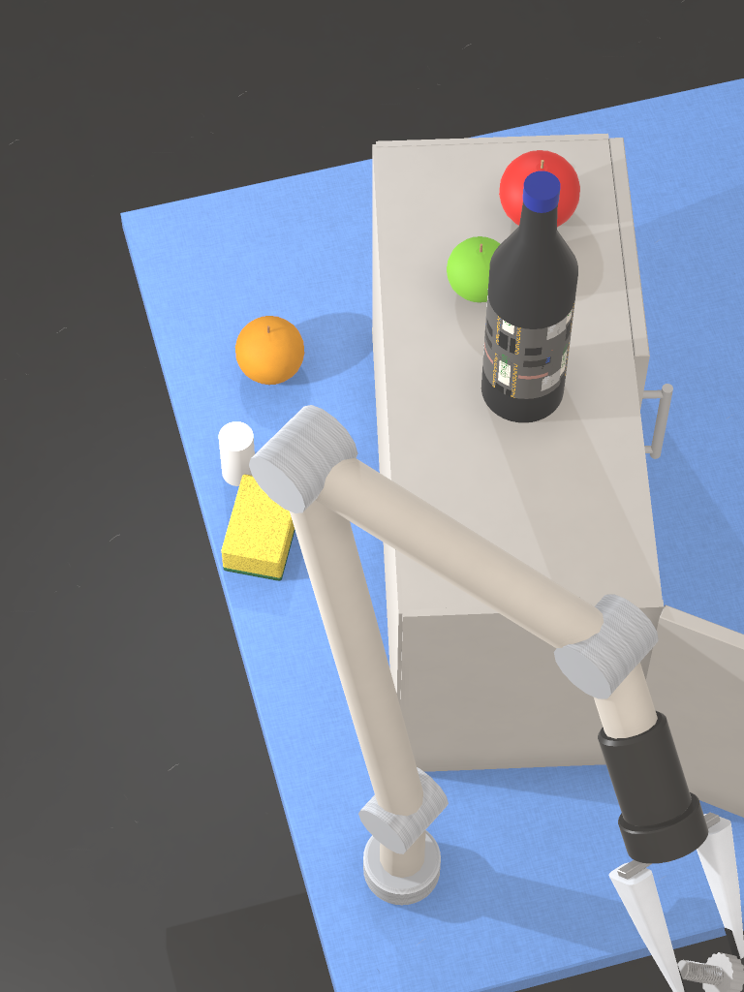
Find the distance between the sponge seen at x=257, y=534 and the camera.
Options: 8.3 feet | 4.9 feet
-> 8.3 feet
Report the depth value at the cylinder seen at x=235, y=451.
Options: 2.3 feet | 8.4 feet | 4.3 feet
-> 8.4 feet
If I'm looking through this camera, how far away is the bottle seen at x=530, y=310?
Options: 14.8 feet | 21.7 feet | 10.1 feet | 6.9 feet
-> 6.9 feet
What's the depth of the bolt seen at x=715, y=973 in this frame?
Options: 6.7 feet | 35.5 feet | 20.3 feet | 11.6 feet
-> 6.7 feet
